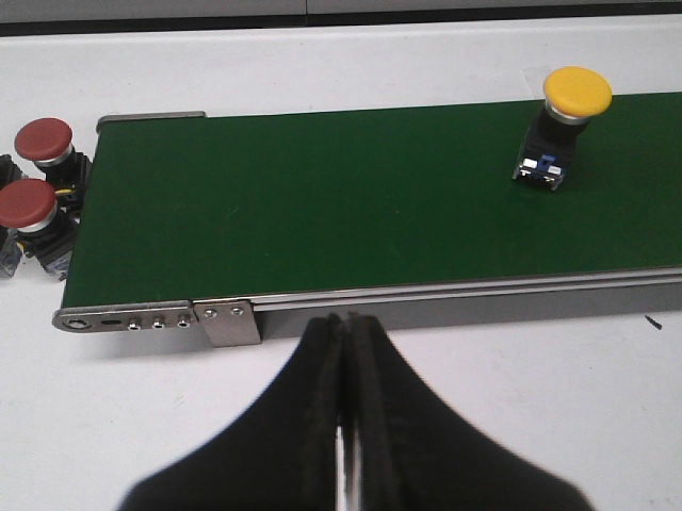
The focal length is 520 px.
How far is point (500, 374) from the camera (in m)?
0.36
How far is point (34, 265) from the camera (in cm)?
39.4
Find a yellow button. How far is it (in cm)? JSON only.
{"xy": [577, 91], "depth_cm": 31.5}
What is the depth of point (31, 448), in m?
0.33
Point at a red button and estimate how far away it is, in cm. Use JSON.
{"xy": [44, 138], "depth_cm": 36.5}
